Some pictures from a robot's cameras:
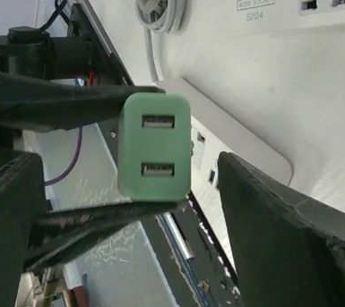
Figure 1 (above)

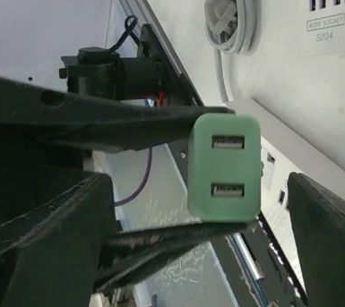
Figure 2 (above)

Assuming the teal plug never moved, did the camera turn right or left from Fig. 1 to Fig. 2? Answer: left
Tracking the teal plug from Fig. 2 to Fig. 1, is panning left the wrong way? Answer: no
